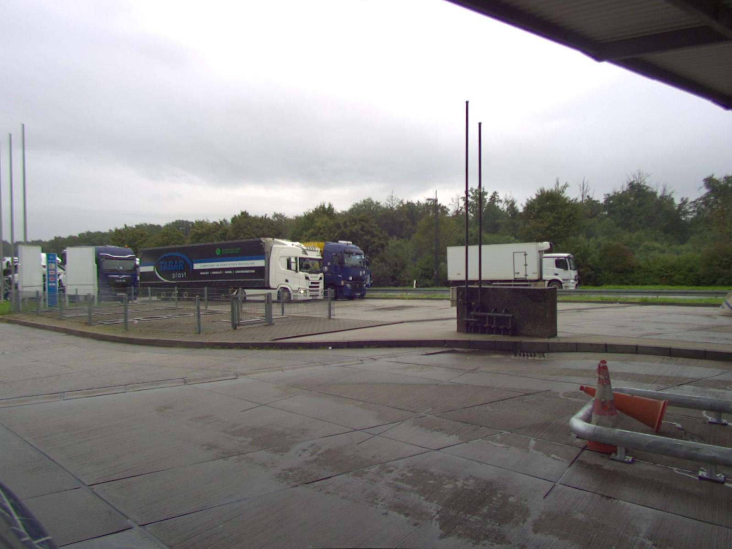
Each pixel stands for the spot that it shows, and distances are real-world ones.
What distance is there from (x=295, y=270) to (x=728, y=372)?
23473mm

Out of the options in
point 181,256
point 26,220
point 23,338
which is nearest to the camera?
point 23,338

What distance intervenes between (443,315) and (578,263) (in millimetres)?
26787

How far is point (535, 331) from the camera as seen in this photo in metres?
9.65

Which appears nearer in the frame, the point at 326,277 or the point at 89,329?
the point at 89,329

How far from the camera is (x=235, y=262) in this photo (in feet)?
99.8

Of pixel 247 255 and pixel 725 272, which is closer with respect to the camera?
pixel 247 255

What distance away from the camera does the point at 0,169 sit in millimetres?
28415

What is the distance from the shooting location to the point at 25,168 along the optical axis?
82.9 feet

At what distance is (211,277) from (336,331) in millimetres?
22029

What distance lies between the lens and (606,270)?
41.6 m

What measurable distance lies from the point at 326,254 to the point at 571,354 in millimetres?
23808

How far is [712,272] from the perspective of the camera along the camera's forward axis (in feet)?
119

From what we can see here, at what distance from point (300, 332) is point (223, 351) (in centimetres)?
221

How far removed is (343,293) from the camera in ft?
99.9

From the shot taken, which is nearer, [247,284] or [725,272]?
[247,284]

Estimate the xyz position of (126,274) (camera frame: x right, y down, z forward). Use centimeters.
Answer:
(-1573, 2, 3007)

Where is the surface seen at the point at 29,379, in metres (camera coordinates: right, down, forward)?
(-5.16, 1.56, 7.01)

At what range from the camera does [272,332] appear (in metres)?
11.3

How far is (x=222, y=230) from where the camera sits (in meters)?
61.3

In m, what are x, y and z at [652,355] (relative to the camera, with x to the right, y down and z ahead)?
(5.09, 1.41, 8.13)

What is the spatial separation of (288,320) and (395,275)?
39094 millimetres

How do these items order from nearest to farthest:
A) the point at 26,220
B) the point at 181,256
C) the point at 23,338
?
1. the point at 23,338
2. the point at 26,220
3. the point at 181,256
